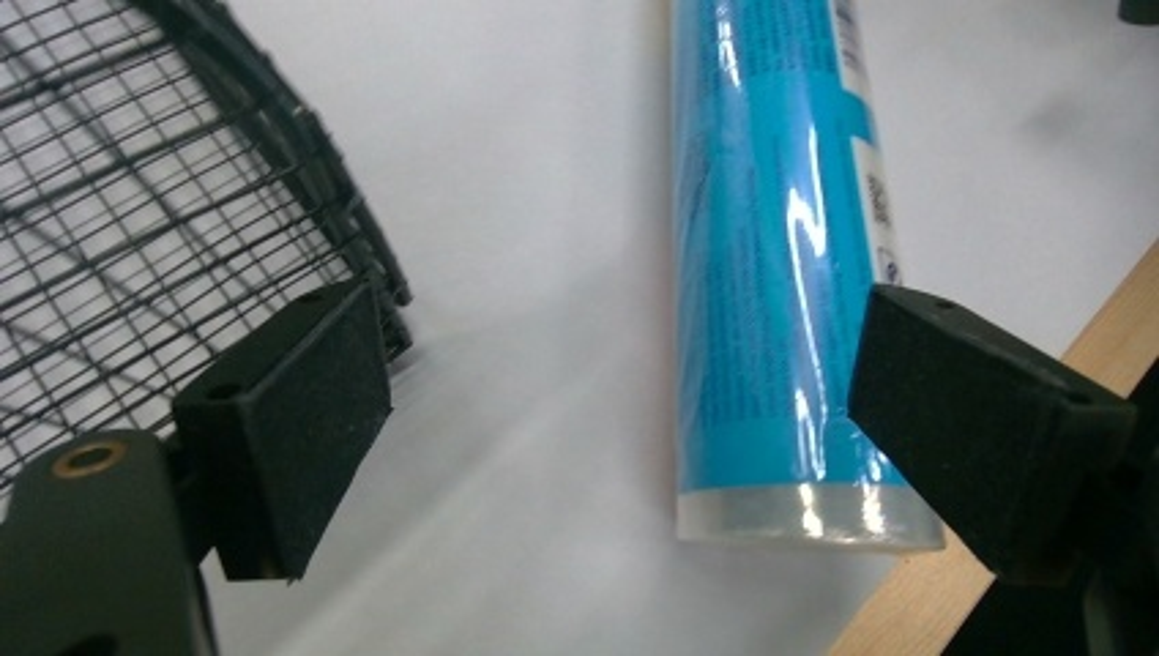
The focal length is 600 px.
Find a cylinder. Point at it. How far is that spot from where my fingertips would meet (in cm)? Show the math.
Where the fingertips would meet: pixel (632, 338), depth ≈ 11.2 cm
Cylinder: pixel (785, 250), depth ≈ 14.3 cm
Ahead = object depth − fingertip depth = 14.3 − 11.2 = 3.1 cm
Right of the fingertips ≈ 4.0 cm
Down from the fingertips ≈ -2.1 cm
Total distance = √(ahead² + right² + down²) = √(3.1² + 4.0² + (-2.1)²) = 5.5 cm
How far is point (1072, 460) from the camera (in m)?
0.064
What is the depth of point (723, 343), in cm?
14.5
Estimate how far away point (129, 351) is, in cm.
17.3
